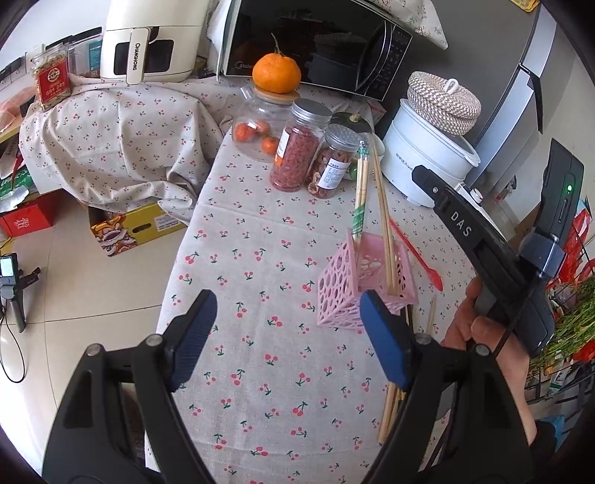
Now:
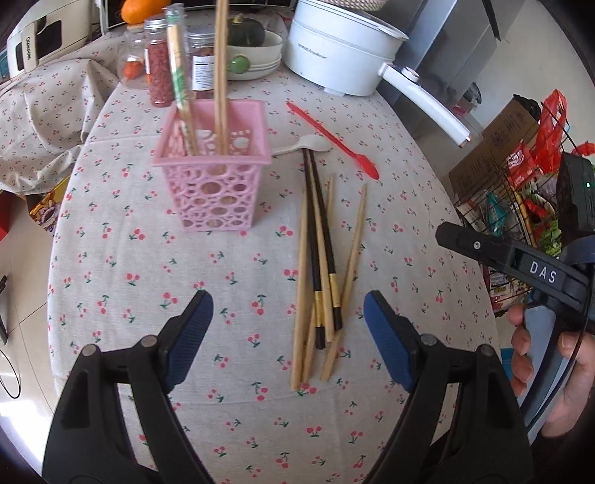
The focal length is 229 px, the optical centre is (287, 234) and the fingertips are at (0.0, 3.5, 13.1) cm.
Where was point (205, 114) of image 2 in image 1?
[368, 246]
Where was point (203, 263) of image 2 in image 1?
[332, 353]
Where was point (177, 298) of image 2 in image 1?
[310, 377]
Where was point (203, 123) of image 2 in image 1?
[366, 253]
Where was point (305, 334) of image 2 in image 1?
[391, 405]
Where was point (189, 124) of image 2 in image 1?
[358, 253]
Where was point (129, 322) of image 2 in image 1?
[265, 394]
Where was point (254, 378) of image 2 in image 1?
[356, 434]
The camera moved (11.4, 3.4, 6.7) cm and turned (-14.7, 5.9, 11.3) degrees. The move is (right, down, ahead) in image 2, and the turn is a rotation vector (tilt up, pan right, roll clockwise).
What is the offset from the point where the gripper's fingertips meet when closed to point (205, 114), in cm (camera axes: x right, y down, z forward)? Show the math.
Same point in image 1: (368, 246)
Lens distortion: too large to triangulate
Estimated depth ≈ 15.3 cm
Right of the camera ≈ -6.4 cm
Down from the camera ≈ -9.4 cm
From the fingertips = (right, down, depth) - fingertips = (-6.4, -9.4, 15.3) - (0.0, 3.5, 13.1) = (-6.4, -12.9, 2.2) cm
Between the fingers? no
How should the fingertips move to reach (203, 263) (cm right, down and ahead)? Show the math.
Same point in image 1: (332, 353)
Lens distortion: too large to triangulate
Estimated depth ≈ 18.5 cm
Right of the camera ≈ -7.1 cm
Down from the camera ≈ 2.5 cm
From the fingertips = (right, down, depth) - fingertips = (-7.1, 2.5, 18.5) - (0.0, 3.5, 13.1) = (-7.1, -1.0, 5.4) cm
Between the fingers? no
